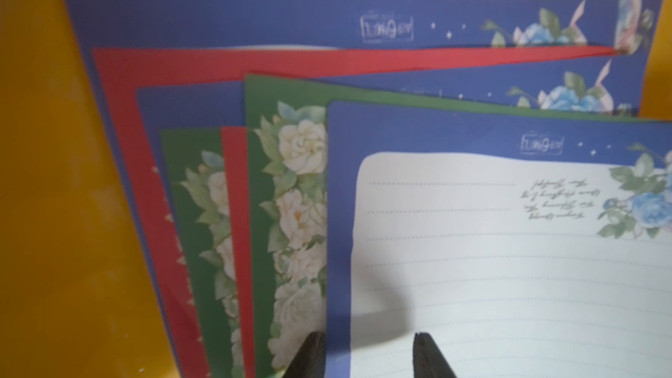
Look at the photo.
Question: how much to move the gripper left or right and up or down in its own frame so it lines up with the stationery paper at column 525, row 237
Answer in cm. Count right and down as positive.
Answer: 6.3, -3.0

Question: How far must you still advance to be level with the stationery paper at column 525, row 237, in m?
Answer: 0.021

